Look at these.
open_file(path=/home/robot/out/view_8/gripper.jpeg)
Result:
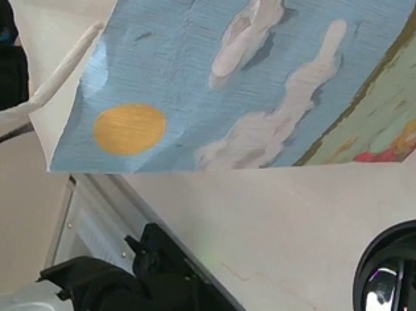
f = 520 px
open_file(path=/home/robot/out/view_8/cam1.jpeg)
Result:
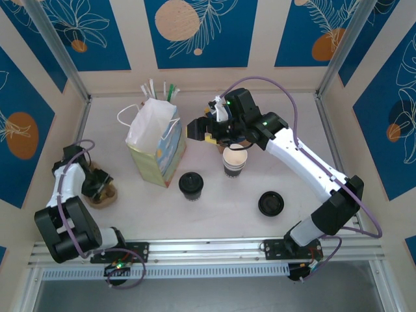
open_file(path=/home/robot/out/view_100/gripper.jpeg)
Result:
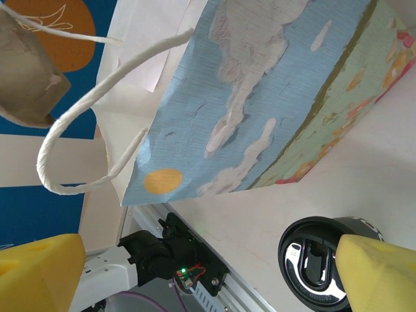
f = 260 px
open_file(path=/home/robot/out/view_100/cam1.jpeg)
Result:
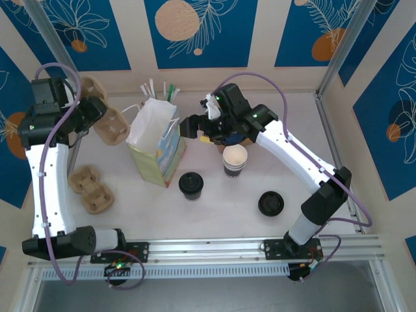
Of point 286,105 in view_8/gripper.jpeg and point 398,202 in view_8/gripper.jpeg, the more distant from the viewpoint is point 398,202 in view_8/gripper.jpeg.
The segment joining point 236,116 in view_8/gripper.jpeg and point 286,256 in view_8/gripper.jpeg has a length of 27.0cm.
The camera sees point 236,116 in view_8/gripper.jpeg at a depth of 22.8cm.
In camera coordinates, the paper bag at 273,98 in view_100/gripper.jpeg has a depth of 18.7cm.
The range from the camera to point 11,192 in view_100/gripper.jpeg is 56.7cm.
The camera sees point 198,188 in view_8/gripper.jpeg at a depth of 56.5cm.
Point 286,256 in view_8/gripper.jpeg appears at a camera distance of 47.0cm.
